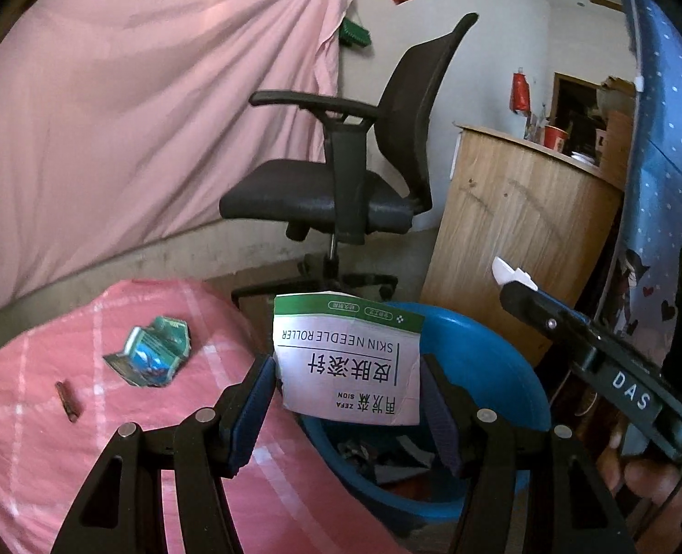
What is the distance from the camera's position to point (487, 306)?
2.035 ft

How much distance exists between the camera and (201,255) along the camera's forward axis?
1.055 meters

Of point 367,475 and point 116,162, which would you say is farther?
point 116,162

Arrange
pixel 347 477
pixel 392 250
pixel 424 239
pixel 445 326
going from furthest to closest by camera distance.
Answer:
pixel 424 239
pixel 392 250
pixel 445 326
pixel 347 477

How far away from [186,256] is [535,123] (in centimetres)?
334.3

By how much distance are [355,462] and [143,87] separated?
1134 mm

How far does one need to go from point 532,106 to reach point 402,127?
274.4 centimetres

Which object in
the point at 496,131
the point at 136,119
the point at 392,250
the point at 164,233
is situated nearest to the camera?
the point at 496,131

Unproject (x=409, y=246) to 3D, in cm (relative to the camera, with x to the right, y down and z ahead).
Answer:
(39.4, -17.6, 157.7)

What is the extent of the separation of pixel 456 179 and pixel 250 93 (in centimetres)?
73.8

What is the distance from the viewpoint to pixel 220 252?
1105mm

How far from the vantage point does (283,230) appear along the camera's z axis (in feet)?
4.072

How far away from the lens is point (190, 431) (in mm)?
61

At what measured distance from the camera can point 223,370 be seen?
185 mm

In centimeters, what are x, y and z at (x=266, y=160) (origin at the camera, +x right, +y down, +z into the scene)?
(-27.9, -43.9, 97.2)

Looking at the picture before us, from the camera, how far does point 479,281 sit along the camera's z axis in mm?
625

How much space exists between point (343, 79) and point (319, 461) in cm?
127.8

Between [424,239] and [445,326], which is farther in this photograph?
[424,239]

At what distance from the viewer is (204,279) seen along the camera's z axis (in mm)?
1112

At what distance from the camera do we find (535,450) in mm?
53

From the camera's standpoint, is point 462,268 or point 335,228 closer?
point 335,228

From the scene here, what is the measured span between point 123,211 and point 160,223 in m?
0.152

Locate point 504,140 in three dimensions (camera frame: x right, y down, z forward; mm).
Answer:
(347, -293, 475)
